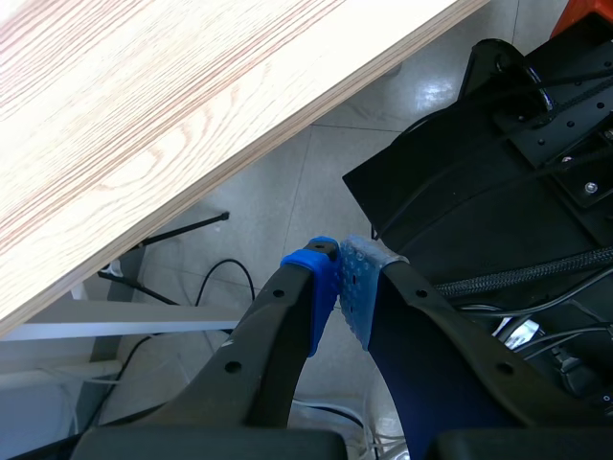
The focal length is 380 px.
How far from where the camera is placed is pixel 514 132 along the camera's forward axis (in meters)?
0.367

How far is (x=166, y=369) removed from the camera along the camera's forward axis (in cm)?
99.4

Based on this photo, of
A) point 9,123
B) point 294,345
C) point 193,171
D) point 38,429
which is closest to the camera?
point 294,345

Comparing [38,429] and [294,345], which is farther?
[38,429]

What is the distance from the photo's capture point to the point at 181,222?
1.067 meters

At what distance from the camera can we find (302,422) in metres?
0.880

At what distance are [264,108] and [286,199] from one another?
2.624ft

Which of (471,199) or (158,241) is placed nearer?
(471,199)

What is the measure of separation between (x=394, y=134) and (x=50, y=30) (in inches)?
31.74

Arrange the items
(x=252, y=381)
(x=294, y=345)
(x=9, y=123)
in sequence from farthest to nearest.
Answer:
(x=9, y=123), (x=294, y=345), (x=252, y=381)

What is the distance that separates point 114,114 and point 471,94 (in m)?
0.344

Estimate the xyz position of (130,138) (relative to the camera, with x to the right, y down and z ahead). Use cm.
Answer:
(-10.1, -5.6, 21.2)

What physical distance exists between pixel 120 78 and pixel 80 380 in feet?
3.197

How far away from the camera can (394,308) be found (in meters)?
0.088

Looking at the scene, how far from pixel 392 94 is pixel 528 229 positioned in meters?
0.723

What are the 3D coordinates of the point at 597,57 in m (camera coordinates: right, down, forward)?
(0.277, -0.174, 0.360)

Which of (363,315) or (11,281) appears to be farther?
(11,281)

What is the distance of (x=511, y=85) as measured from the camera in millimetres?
371

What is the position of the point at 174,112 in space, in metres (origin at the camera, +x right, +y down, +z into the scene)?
(-0.074, -0.069, 0.207)

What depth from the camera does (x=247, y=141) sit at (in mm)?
190

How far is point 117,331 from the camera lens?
0.461 metres

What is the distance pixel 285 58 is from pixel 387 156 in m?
0.233

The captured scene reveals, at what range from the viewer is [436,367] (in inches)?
2.94
